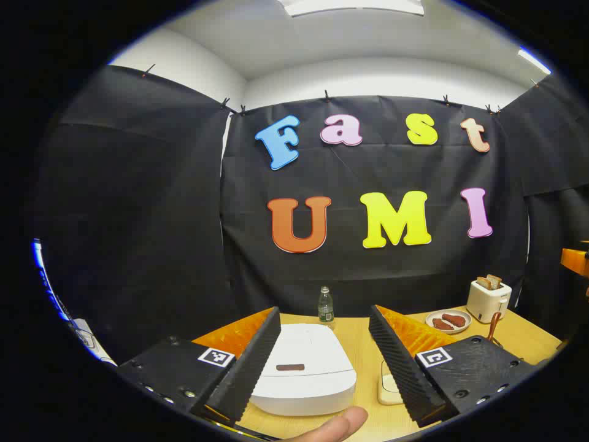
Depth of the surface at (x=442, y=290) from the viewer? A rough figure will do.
roughly 29 inches
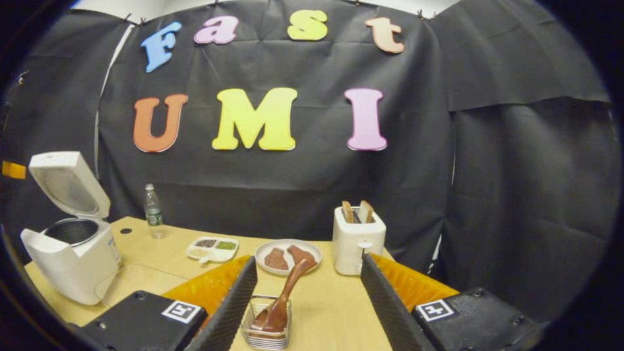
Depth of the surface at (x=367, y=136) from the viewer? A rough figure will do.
roughly 34 inches
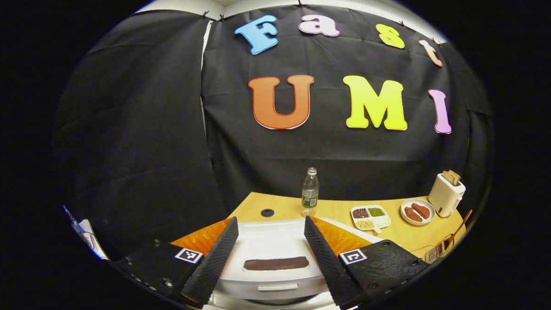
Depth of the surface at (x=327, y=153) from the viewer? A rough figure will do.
roughly 26 inches
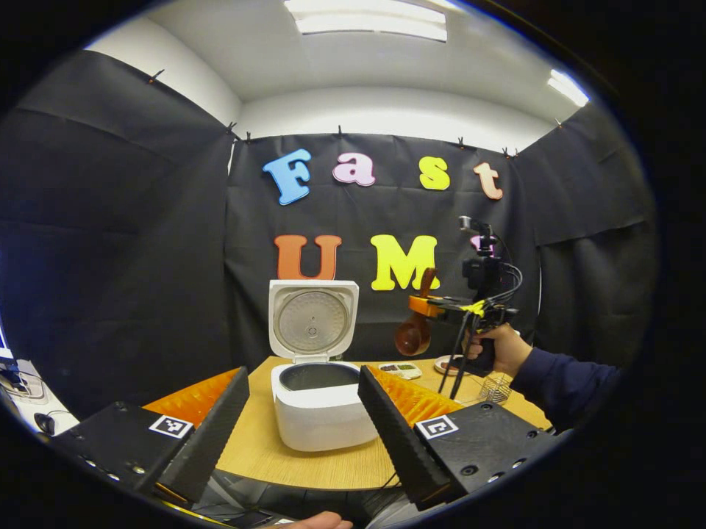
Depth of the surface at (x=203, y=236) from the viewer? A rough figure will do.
roughly 35 inches
